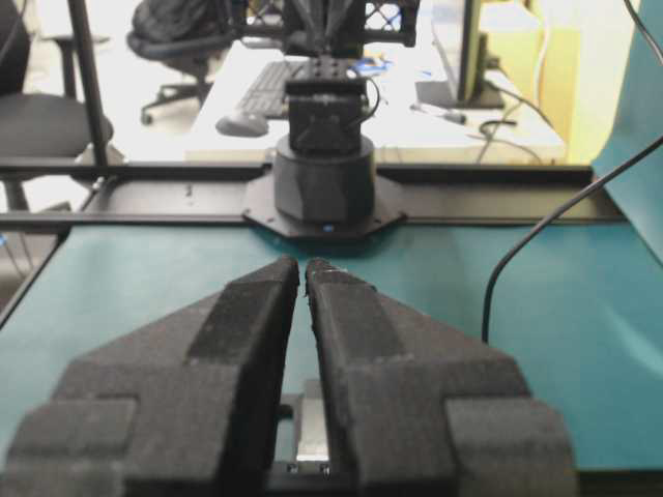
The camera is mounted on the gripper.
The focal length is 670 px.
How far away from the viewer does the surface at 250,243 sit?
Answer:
Roughly 29.7 in
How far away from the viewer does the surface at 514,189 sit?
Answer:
Roughly 35.6 in
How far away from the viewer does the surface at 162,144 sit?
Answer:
Roughly 110.1 in
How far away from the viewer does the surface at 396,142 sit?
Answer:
Roughly 42.3 in
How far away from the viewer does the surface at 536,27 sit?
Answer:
Roughly 68.1 in
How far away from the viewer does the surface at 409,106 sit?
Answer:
Roughly 48.7 in
